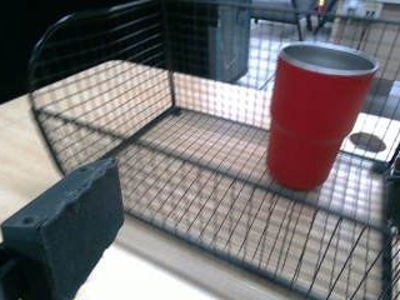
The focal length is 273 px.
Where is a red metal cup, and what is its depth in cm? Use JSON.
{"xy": [315, 112], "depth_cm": 22.6}
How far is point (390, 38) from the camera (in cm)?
126.8
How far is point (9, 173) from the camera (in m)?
0.318
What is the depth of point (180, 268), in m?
0.228
